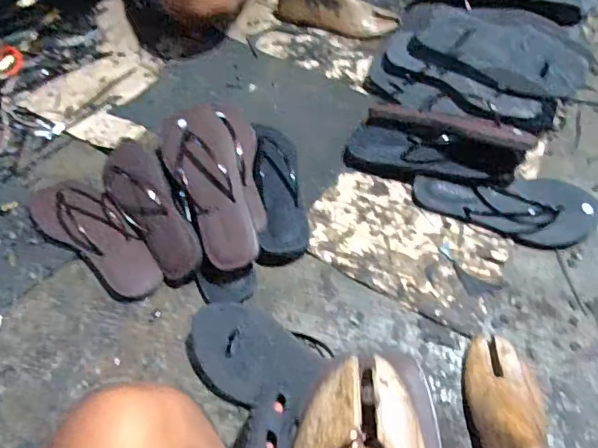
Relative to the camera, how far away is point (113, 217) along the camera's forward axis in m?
0.72

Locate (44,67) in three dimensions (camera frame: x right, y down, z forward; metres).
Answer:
(-0.477, -0.294, 0.970)

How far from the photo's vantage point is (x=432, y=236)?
0.70m

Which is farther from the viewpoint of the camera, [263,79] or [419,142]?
[263,79]

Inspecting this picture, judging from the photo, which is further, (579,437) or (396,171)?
(396,171)

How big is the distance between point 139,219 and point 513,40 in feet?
1.96

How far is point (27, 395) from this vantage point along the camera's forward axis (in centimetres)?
62.8

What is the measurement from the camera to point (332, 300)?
0.66 meters

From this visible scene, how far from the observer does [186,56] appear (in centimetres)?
96.9

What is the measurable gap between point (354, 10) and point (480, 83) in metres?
0.31

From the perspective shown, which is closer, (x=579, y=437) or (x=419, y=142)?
(x=579, y=437)

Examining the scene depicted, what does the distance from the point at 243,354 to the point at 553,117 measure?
0.61 m

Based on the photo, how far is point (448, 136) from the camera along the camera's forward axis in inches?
28.16

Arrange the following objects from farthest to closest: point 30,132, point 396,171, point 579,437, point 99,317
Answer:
point 30,132
point 396,171
point 99,317
point 579,437

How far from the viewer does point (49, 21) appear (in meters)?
1.02

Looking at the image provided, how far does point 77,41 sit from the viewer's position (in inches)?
40.01

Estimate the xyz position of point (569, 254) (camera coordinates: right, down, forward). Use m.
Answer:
(0.374, 0.042, 0.686)

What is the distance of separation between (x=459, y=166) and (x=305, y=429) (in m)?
0.50

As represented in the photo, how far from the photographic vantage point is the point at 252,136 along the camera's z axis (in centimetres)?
79.4

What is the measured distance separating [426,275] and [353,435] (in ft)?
1.28

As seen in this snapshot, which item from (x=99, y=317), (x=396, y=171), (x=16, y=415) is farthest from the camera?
(x=396, y=171)

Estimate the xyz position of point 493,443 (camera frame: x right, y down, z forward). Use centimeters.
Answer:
(20.0, 22.4, 51.6)

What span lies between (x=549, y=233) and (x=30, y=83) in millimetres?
913
